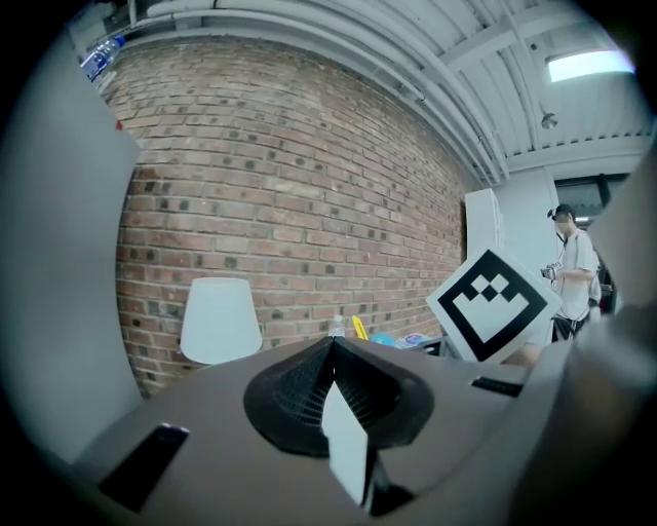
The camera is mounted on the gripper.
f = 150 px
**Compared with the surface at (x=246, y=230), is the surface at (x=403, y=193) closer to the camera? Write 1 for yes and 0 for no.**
0

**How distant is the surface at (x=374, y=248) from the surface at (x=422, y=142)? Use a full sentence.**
The surface at (x=374, y=248) lies at a distance from the surface at (x=422, y=142) of about 101.5 cm.

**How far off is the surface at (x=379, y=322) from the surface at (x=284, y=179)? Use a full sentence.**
The estimated distance from the surface at (x=379, y=322) to the surface at (x=284, y=179) is 77.4 cm.

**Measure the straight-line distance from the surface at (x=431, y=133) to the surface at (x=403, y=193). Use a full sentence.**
The surface at (x=431, y=133) and the surface at (x=403, y=193) are 92.4 cm apart.

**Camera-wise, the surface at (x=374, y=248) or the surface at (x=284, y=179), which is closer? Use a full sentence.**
Of the surface at (x=374, y=248) and the surface at (x=284, y=179), nearest the camera position is the surface at (x=284, y=179).

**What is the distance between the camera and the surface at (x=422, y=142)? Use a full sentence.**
The surface at (x=422, y=142) is at a depth of 92.5 cm.

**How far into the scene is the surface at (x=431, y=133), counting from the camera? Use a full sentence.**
Seen from the camera, the surface at (x=431, y=133) lies at a depth of 101.1 cm.

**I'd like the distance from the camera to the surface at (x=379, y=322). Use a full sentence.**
The photo places the surface at (x=379, y=322) at a depth of 74.7 cm.

